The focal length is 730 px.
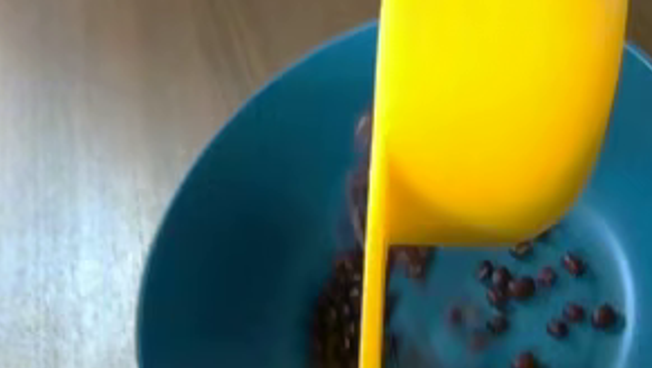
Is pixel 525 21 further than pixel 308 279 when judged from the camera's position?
No

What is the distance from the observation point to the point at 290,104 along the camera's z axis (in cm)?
26.4

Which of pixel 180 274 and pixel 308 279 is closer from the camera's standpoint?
pixel 180 274

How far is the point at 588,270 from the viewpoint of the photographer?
0.779 feet

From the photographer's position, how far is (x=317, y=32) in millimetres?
434

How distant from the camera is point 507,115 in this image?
3.84 inches

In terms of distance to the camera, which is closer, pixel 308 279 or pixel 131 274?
pixel 308 279

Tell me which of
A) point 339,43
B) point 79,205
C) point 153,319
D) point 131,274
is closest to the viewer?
point 153,319

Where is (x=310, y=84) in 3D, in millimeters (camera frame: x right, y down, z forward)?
(-5, -36, 263)

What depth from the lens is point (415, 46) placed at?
97mm

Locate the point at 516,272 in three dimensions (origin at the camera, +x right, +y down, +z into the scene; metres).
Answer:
(0.067, 0.031, 0.251)

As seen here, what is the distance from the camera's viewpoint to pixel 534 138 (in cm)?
9.8

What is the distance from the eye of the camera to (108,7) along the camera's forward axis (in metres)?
0.561

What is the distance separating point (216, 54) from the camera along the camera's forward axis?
0.466m

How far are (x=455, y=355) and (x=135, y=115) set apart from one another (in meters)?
0.294

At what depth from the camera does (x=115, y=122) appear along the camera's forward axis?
476 millimetres

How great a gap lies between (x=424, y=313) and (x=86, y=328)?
0.667 ft

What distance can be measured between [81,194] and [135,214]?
0.173 feet

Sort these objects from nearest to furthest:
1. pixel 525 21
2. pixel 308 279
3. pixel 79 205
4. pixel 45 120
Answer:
pixel 525 21, pixel 308 279, pixel 79 205, pixel 45 120

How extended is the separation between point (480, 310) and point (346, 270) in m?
0.058

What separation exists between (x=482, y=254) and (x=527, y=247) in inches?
0.67

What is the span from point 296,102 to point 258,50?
0.194 metres

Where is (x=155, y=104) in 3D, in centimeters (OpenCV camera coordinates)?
(-10.6, -5.0, 46.7)
